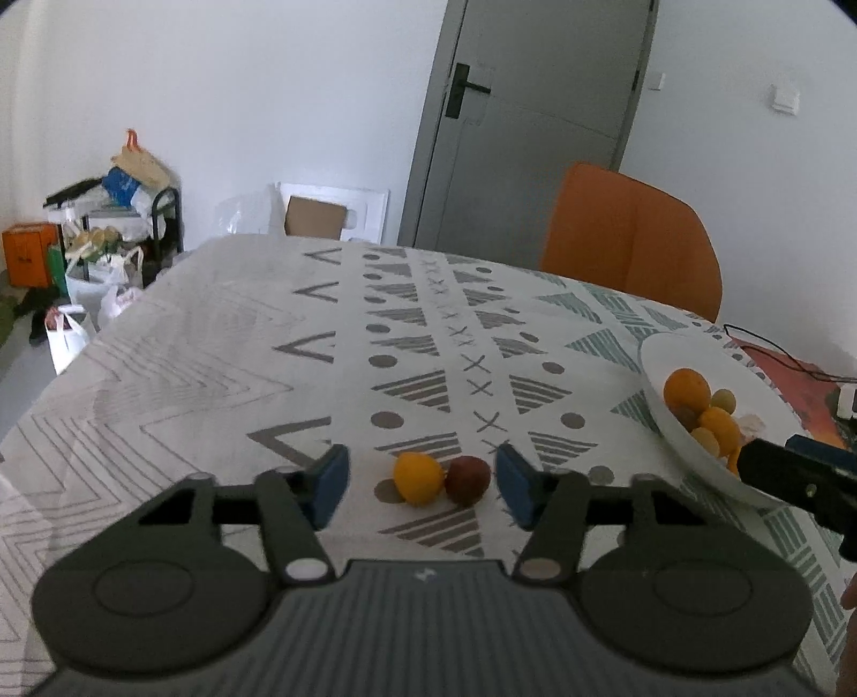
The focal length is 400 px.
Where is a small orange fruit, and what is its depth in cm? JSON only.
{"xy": [418, 477], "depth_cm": 17.7}
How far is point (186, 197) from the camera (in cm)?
141.4
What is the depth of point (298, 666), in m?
0.037
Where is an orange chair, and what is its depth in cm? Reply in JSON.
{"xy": [632, 241], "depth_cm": 73.2}
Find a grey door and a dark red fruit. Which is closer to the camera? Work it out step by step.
Grey door: pixel (536, 123), depth ≈ 137.5 cm
Dark red fruit: pixel (469, 480), depth ≈ 18.3 cm
Comparison: 18.3 < 137.5
Answer: dark red fruit
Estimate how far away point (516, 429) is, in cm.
24.1
